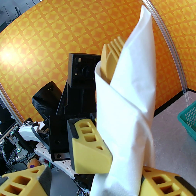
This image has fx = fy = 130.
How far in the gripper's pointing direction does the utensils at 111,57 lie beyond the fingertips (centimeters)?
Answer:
About 3.2 cm.
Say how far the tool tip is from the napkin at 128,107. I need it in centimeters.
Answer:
About 5.6 cm.
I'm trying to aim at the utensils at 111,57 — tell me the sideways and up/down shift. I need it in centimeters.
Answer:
Right by 1.4 cm and up by 7.6 cm.
